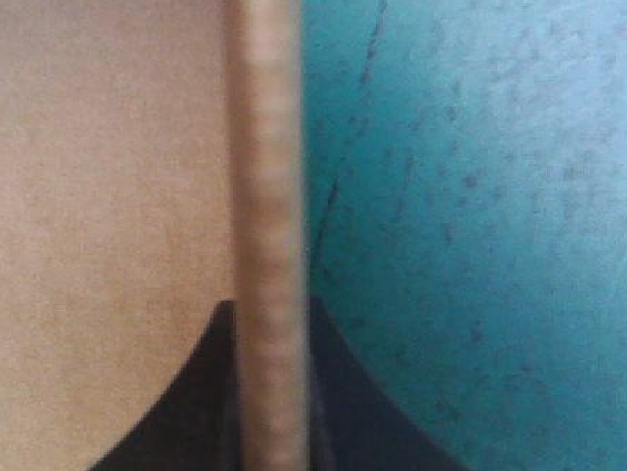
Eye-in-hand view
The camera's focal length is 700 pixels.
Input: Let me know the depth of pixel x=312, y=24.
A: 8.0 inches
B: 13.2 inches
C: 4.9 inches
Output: A
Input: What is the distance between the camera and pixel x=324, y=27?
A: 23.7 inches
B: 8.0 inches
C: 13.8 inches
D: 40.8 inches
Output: B
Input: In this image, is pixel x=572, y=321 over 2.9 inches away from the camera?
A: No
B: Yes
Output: B
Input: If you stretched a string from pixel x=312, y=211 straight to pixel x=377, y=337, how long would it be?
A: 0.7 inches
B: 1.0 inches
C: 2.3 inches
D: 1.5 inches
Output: D
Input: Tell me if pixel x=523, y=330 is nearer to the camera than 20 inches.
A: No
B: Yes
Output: B
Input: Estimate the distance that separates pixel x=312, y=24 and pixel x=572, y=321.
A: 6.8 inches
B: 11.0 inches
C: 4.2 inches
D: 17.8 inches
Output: C
